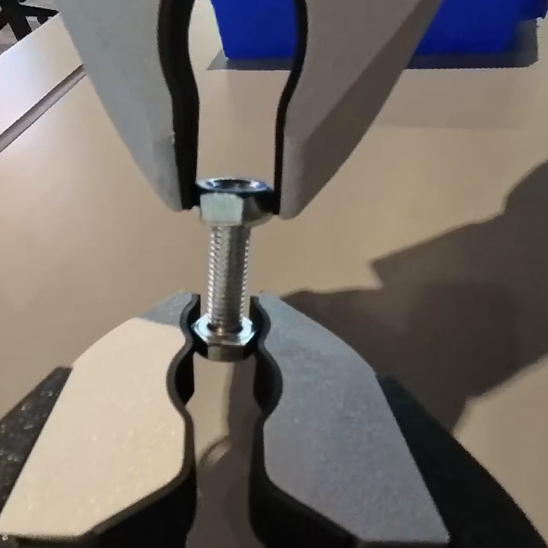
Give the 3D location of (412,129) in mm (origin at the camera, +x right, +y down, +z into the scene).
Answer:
(101, -105, 369)

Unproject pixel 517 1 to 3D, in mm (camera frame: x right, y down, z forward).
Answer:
(186, -207, 404)

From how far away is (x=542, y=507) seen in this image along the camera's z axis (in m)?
0.171

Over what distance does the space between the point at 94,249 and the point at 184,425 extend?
258mm

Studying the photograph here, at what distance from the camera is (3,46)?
9.917 feet

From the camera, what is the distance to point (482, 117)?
0.370 metres

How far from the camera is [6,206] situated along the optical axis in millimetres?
352

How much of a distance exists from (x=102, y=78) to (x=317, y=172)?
1.74 inches

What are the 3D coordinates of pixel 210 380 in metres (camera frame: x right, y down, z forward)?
(-0.035, 0.058, 0.221)

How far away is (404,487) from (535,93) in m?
0.398

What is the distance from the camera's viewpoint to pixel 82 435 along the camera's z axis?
0.072 m

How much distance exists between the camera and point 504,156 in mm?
332

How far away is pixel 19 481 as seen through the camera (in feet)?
0.202

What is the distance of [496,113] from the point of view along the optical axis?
371mm

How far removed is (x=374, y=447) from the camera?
0.251 ft
